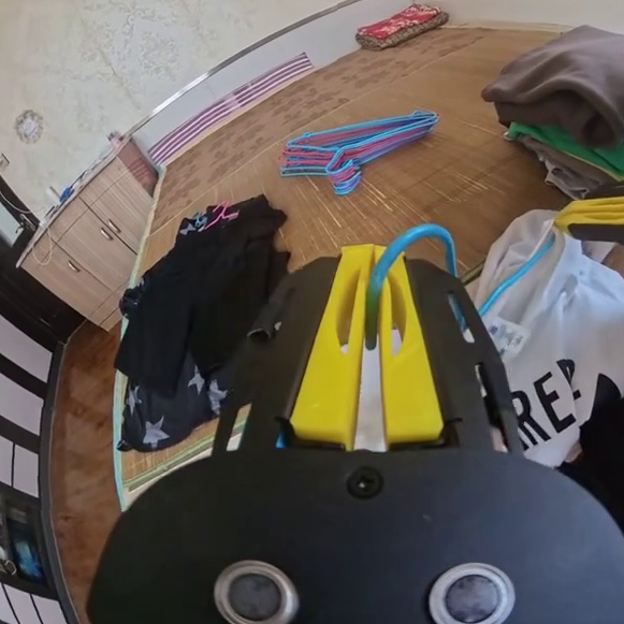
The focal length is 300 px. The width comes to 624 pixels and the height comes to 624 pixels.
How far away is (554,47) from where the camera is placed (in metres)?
0.28

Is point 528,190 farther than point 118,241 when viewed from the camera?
No

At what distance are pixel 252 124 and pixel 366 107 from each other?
0.89m

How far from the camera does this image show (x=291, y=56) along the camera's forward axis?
169.8 cm

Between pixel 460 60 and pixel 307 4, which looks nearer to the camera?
pixel 460 60

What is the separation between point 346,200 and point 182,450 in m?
0.70

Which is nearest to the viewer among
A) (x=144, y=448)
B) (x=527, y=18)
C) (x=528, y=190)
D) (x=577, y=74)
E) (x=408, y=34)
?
(x=577, y=74)

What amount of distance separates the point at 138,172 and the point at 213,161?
0.66m

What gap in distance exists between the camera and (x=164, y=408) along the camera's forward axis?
672 millimetres

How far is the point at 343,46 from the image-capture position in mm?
1702

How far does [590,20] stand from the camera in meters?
0.55

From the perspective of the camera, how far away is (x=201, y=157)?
169.3 cm

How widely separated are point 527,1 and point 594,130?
171.0 centimetres

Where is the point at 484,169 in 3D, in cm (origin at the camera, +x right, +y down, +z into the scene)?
(39.5, -32.0, 56.6)

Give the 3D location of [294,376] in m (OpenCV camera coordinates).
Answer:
(-0.005, 0.017, 0.079)

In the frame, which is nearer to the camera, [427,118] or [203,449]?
[203,449]

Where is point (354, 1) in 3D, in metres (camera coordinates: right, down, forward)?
(0.193, -2.259, 1.451)

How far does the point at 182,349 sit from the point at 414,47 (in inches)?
76.78

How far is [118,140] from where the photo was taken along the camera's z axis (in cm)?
169.1

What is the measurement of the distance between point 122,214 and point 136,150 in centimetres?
48.7

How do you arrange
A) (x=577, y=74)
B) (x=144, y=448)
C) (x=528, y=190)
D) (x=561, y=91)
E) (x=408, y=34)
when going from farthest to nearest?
(x=408, y=34)
(x=144, y=448)
(x=528, y=190)
(x=561, y=91)
(x=577, y=74)

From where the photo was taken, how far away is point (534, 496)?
4.4cm

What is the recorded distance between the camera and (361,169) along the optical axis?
0.79 meters
